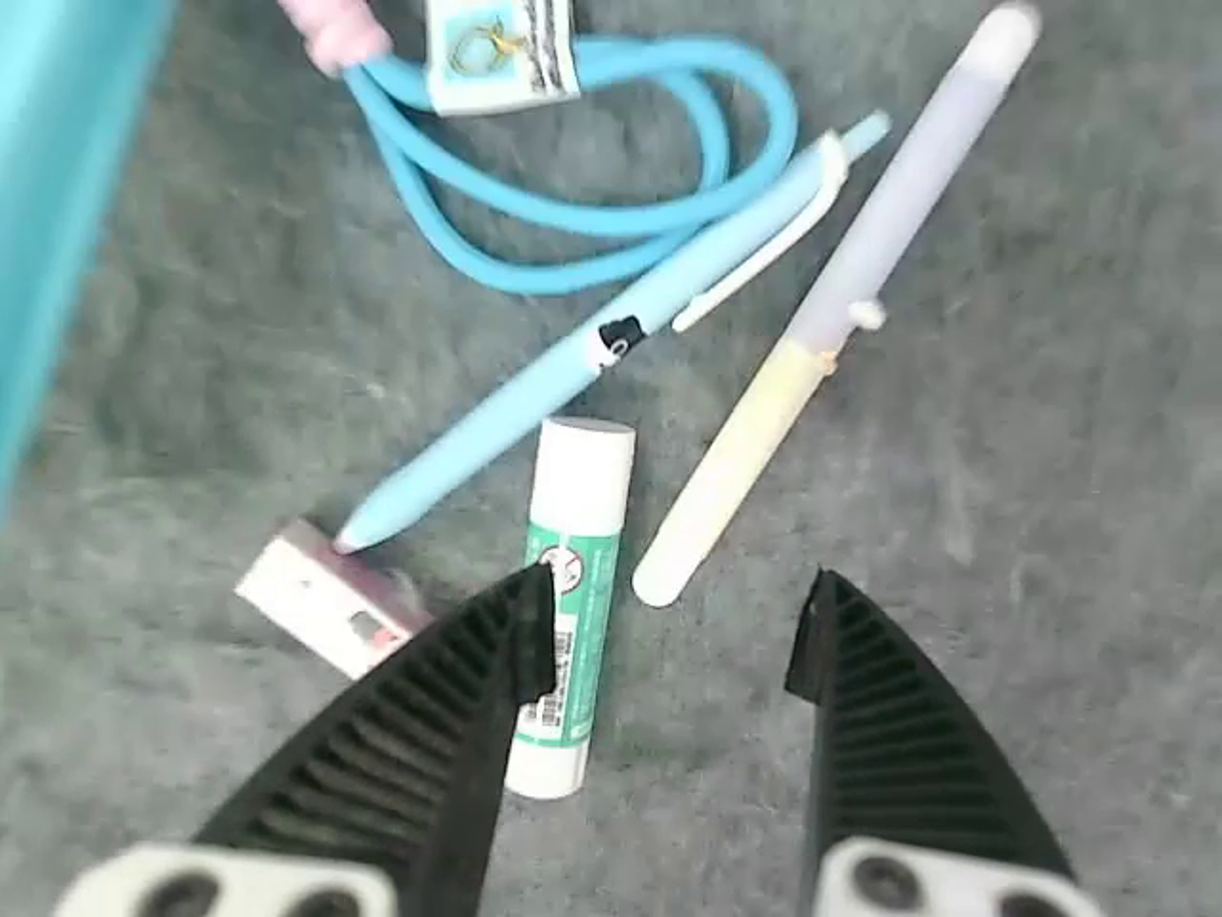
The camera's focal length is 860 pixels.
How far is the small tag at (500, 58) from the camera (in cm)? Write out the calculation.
Real span ≈ 3.1 cm
Edge pixels: (426, 58), (571, 58)
Apparent span = 571 − 426 = 145 px
Distance from the camera = focal length × real span / apparent span = 860 × 3.1 / 145 = 18.4 cm
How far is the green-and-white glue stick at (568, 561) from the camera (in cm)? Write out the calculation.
Real span ≈ 8.5 cm
Edge pixels: (533, 796), (590, 420)
Apparent span = √((590 − 533)² + (796 − 420)²) = 380 px
Distance from the camera = focal length × real span / apparent span = 860 × 8.5 / 380 = 19.2 cm
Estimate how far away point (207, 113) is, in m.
0.198
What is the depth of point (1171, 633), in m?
0.205
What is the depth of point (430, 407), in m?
0.203
